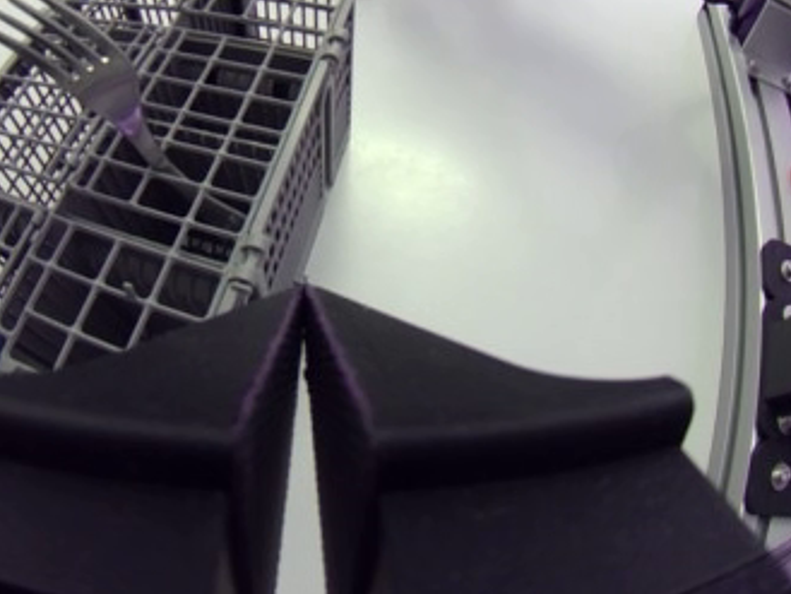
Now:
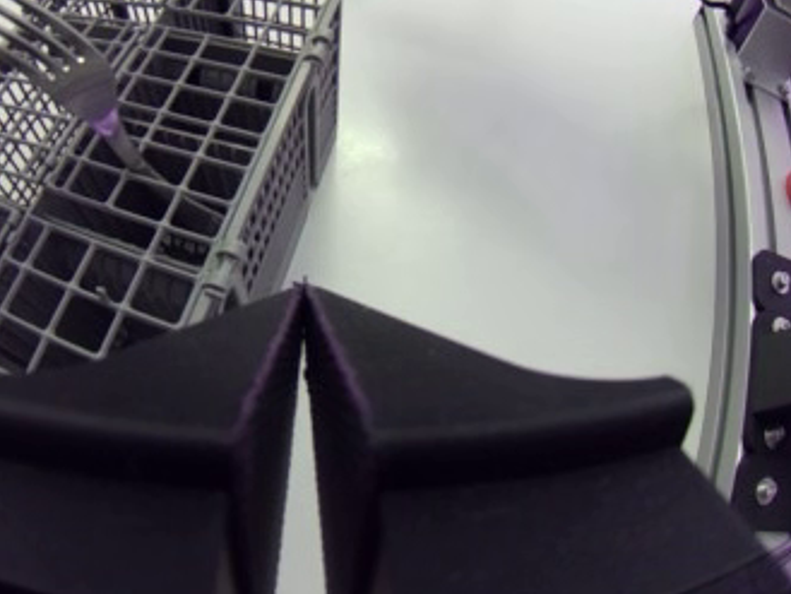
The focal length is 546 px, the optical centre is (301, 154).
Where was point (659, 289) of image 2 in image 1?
[671, 281]
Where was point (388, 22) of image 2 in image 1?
[398, 24]
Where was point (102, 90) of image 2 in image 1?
[126, 88]
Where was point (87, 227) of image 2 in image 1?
[111, 225]
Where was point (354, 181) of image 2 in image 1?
[368, 180]
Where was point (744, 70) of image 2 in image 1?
[748, 64]
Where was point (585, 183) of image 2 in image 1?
[595, 178]
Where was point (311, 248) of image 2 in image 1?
[327, 246]
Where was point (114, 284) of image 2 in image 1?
[139, 281]
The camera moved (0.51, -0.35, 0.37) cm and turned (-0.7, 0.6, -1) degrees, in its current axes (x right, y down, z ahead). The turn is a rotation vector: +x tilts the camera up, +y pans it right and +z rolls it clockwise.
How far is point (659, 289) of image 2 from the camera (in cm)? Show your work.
Same point in image 1: (671, 281)
Lens distortion: too large to triangulate
Estimated depth ≈ 26.8 cm
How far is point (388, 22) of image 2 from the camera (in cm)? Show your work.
Same point in image 1: (398, 24)
Lens distortion: small
Without the rotation = (398, 24) rotated by (0.7, -0.6, 1) degrees = (395, 19)
Shift in x = 395 - 388 = 7 px, too small to triangulate
Estimated depth ≈ 40.5 cm
